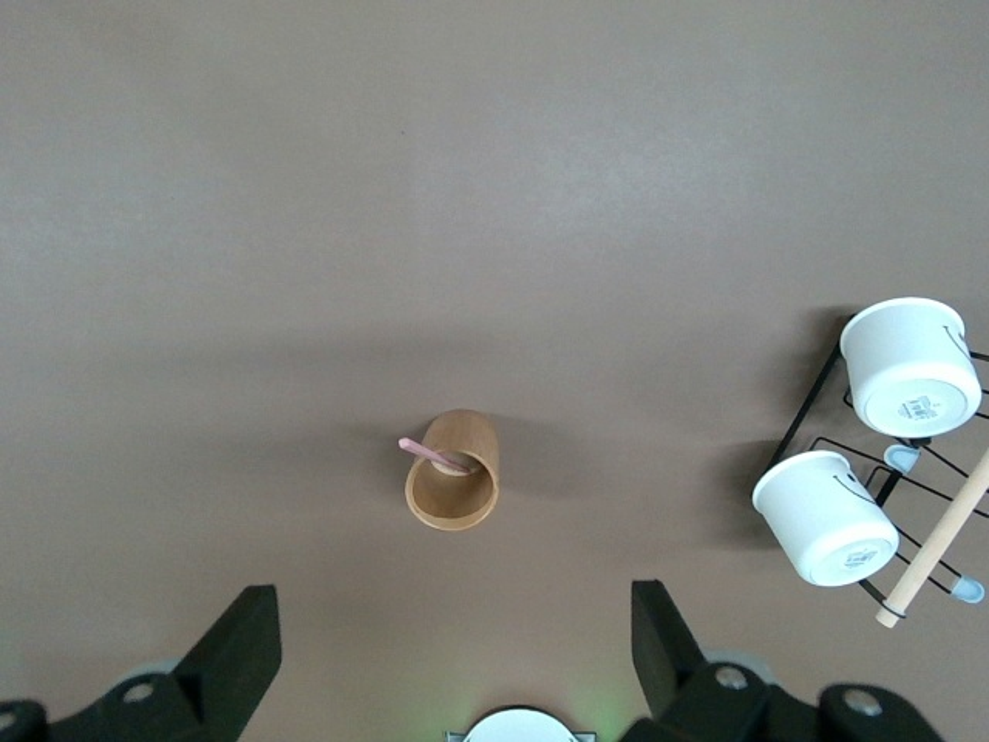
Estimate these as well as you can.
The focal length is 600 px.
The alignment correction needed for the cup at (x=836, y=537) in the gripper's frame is 0.291 meters right and 0.111 meters down.
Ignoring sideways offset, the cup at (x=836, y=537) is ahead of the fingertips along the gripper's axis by 0.309 meters.
